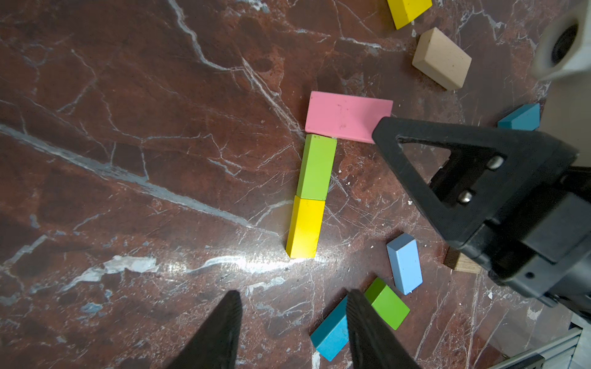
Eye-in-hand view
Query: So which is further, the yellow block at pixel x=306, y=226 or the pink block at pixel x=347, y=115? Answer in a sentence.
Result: The yellow block is the farther one.
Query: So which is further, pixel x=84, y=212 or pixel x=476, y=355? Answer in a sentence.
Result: Pixel x=476, y=355 is the farther one.
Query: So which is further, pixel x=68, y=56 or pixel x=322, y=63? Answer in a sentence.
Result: Pixel x=322, y=63 is the farther one.
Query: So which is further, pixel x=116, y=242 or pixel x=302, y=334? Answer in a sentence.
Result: Pixel x=302, y=334 is the farther one.
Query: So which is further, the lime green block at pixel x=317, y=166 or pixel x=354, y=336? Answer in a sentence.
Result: The lime green block at pixel x=317, y=166 is the farther one.
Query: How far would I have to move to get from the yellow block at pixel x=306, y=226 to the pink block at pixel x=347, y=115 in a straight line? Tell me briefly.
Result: Roughly 9.0 centimeters.
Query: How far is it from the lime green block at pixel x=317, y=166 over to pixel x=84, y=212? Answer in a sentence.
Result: They're about 16.2 centimeters apart.
